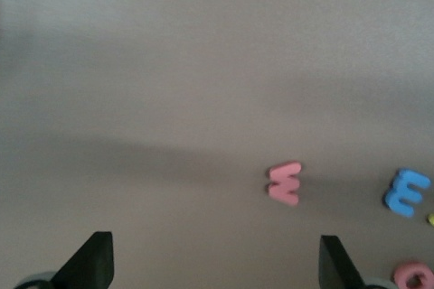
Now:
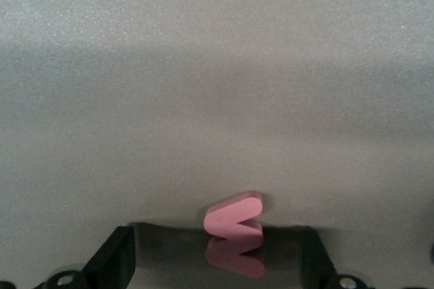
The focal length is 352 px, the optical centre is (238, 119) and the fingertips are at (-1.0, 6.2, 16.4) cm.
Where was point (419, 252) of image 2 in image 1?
[376, 197]
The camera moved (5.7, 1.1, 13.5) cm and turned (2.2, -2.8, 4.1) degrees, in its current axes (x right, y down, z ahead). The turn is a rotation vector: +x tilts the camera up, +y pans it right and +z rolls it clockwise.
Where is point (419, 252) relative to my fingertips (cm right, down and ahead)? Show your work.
Match in image 1: (376, 197)
Lens distortion: small
Without the rotation = (376, 197) rotated by (-2.2, 2.8, -4.1) degrees = (404, 202)
Parallax in y = 202 - 252 = -50 px
Pixels from centre = 202 - 119 = 83 px
Depth = (focal length · move down - pixels from centre · move ahead) / parallax = (352 · 1.1 - 83 · 13.5) / (-50) = (387.2 - 1120.5) / (-50) = -733.3 / (-50) = 14.7 cm
Right of the camera = (x - centre x) · depth / focal length = (419 - 238) · 14.7 / 352 = 7.6 cm
Down from the camera = (y - centre y) · depth / focal length = (252 - 119) · 14.7 / 352 = 5.6 cm
From the fingertips = (right, down, depth) - fingertips = (7.6, 5.6, 14.7) - (-1.0, 6.2, 16.4) = (8.6, -0.6, -1.7) cm
Is that point where the fingertips would close? no
